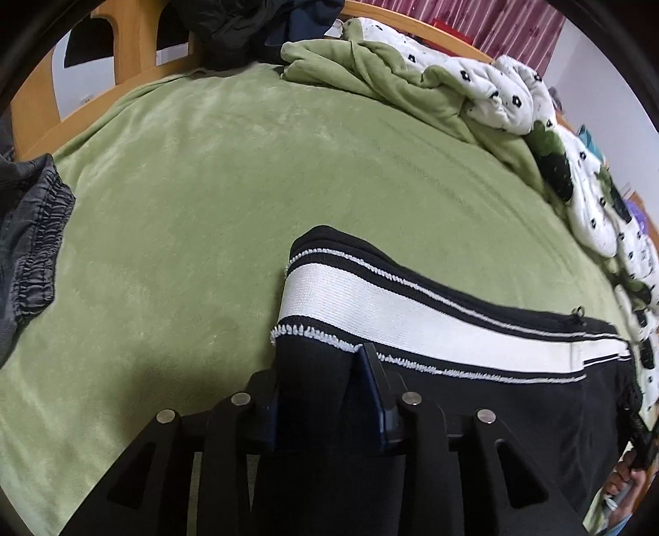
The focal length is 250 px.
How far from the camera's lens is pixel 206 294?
148mm

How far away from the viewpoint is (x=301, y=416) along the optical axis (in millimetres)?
95

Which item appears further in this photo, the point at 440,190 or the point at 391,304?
the point at 440,190

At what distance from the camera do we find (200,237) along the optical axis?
0.17 metres

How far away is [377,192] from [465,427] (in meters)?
0.22

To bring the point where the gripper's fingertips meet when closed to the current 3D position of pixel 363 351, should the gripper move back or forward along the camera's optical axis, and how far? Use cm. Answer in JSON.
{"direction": "back", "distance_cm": 2.2}

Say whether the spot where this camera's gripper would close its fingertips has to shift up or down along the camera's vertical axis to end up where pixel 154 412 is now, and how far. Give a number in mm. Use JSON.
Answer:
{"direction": "down", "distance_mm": 35}

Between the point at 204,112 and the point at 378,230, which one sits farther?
the point at 204,112

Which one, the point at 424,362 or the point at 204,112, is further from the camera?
the point at 204,112

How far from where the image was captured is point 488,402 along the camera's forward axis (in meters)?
0.14

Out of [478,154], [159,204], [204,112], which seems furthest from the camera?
[478,154]

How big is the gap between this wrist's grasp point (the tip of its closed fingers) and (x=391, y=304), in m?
0.04

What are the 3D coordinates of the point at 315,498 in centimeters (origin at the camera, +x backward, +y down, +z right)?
(-7.9, 8.9, -0.4)

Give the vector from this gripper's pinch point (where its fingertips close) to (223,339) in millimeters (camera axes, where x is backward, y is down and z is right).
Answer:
(-6, -4, -59)

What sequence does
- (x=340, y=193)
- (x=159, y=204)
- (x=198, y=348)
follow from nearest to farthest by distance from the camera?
(x=198, y=348)
(x=159, y=204)
(x=340, y=193)

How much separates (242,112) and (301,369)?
1.133 ft

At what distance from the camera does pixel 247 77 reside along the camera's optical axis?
38.0cm

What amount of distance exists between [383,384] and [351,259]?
2.59 inches

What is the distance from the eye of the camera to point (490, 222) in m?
0.27

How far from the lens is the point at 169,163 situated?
20.1cm

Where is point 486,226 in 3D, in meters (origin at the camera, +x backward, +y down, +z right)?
(-0.263, -0.074, 0.200)

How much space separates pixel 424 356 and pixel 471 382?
45 mm

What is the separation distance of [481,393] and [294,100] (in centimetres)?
45.5

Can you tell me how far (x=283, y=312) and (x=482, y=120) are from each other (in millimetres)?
576

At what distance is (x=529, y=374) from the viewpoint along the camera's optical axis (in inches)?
5.69

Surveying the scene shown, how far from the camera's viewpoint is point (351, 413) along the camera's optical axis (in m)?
0.10

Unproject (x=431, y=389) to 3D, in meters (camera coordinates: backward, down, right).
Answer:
(-0.133, 0.061, 0.063)
